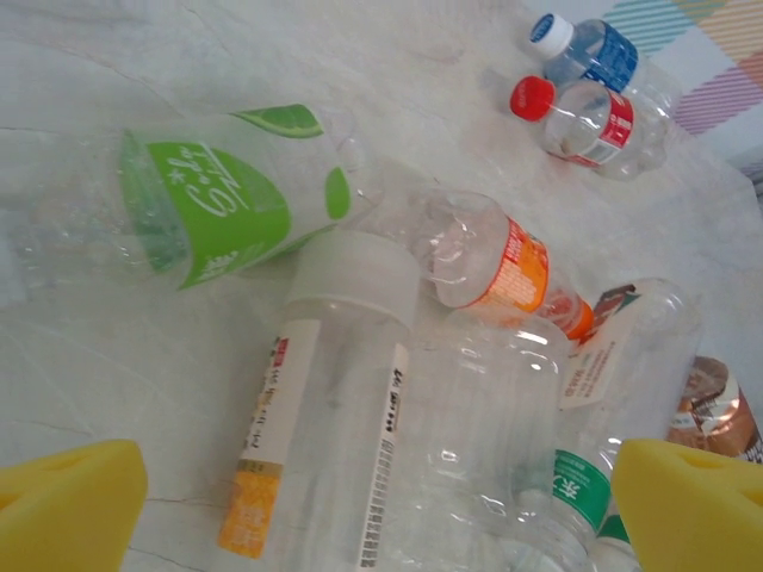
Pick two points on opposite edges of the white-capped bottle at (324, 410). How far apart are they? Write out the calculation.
Actual span ≈ 5.2 cm
Edge pixels: (261, 396), (396, 426)
Span in pixels = √((396 - 261)² + (426 - 396)²) = 138 px
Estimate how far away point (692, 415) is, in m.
0.32
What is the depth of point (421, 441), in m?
0.25
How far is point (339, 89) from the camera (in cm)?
28.9
